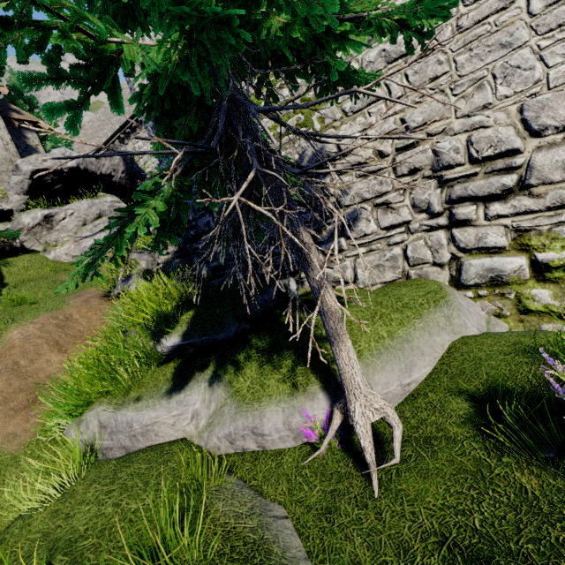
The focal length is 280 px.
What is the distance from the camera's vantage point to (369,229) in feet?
17.6

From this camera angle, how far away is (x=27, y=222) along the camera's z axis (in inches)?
484

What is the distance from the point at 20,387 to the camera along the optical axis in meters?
6.01

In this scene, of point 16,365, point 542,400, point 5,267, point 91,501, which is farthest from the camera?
point 5,267

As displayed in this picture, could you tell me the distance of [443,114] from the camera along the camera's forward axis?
4.76 metres

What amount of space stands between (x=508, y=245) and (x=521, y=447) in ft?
10.2

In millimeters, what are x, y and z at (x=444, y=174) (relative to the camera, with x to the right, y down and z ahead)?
(2677, -1787, 4668)

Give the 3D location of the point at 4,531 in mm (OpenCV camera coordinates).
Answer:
(-3559, 3197, 3621)

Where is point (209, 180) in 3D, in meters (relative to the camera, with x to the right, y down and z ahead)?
(-0.65, -0.91, 2.51)

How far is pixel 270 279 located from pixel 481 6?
5516 millimetres

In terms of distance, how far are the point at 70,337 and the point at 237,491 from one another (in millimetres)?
6958

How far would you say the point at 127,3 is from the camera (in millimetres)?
3594

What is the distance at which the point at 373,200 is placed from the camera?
5.33 metres

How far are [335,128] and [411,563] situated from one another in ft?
20.8

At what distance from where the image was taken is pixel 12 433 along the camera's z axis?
5.06 metres

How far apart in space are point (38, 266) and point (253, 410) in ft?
40.9

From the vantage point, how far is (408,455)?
2.93 m

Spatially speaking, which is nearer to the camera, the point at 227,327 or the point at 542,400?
the point at 542,400

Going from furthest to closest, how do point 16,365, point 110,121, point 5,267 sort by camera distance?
point 110,121, point 5,267, point 16,365

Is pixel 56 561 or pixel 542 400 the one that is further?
pixel 56 561

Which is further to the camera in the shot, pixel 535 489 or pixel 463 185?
pixel 463 185

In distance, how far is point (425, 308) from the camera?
4.10 metres

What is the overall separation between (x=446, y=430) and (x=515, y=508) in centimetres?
89
